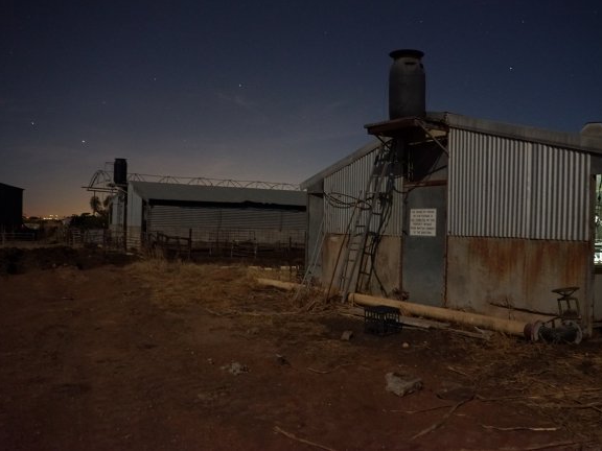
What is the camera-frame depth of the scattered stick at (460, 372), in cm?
788.3
